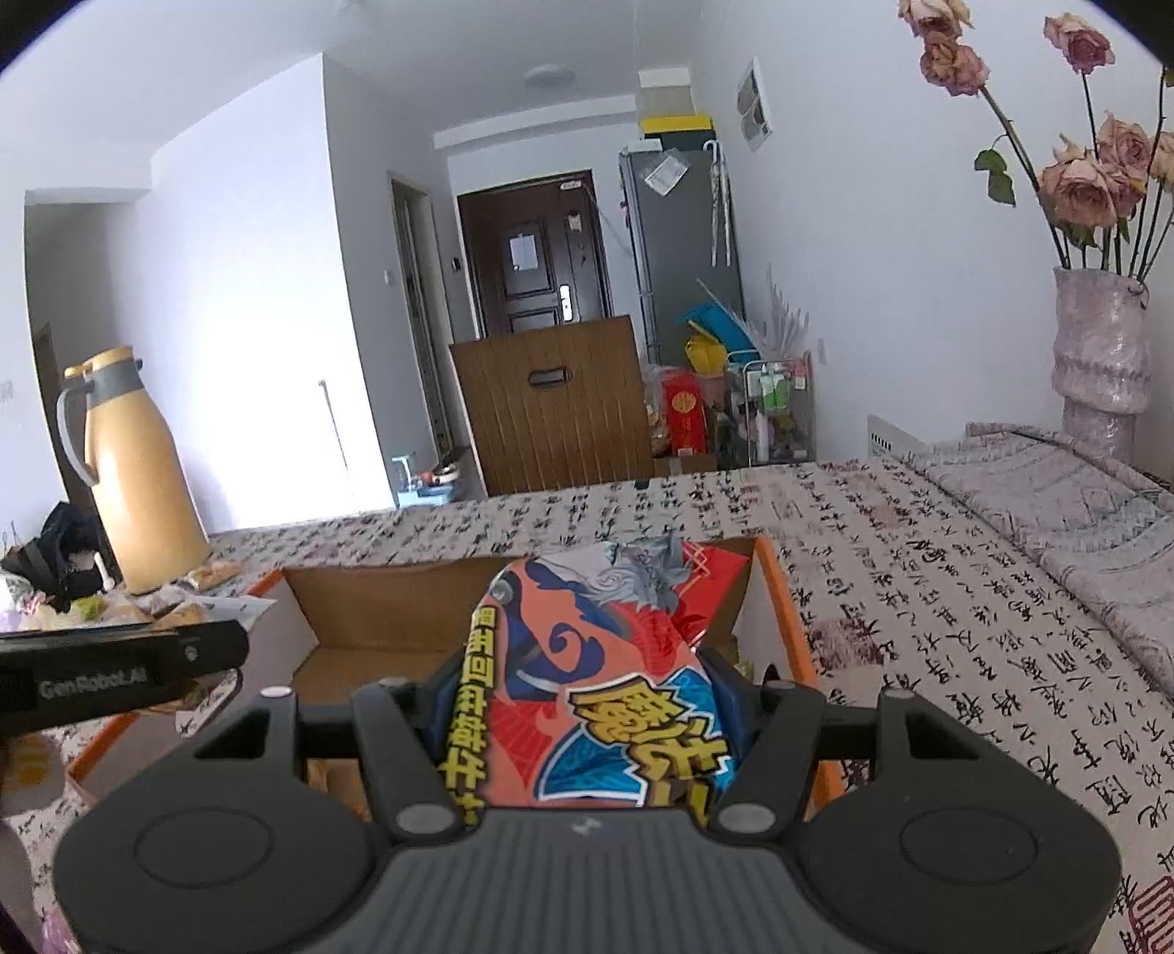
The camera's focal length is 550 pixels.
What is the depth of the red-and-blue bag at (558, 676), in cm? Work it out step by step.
Real span ≈ 5.2 cm
Opposite edges: (462, 676), (712, 678)
Span in the image = √((712 − 462)² + (678 − 676)²) = 250 px
Distance = focal length × real span ÷ span in the image = 550 × 5.2 ÷ 250 = 11.4 cm
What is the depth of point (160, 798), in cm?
4.7
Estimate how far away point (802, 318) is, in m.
1.807
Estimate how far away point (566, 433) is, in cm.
113.1
